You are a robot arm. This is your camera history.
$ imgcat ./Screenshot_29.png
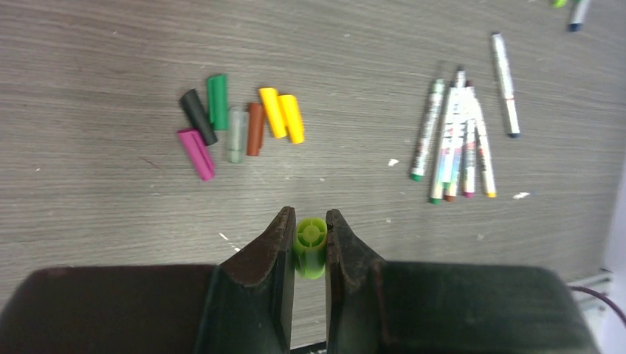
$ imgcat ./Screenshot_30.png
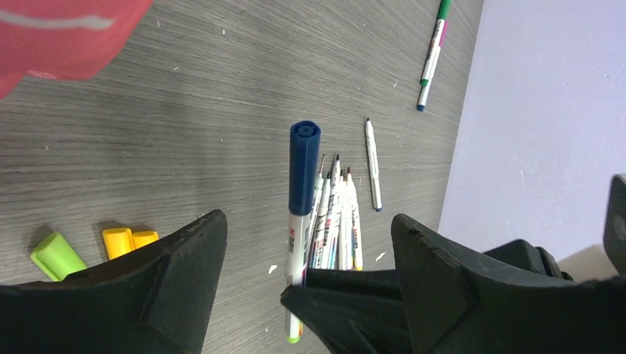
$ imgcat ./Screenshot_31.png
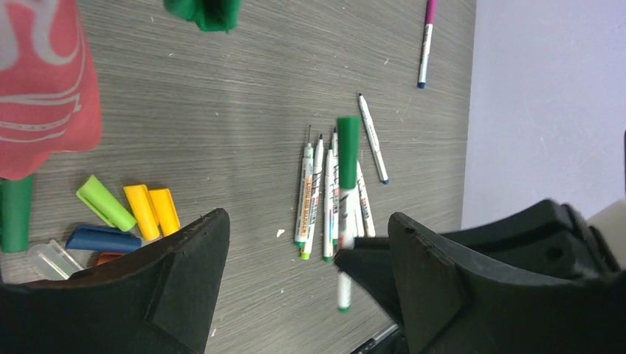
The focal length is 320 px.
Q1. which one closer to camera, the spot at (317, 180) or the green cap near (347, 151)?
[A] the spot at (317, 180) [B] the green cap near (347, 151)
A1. B

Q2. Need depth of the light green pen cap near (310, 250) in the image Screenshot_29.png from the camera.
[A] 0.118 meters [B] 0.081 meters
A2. A

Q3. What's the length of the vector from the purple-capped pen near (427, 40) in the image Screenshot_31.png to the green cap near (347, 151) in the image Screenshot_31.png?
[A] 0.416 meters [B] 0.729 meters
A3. A

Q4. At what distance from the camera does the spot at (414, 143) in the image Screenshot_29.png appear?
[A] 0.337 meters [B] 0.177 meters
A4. A

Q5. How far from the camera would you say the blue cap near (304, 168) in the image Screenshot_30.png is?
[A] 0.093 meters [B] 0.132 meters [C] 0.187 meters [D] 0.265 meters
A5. B

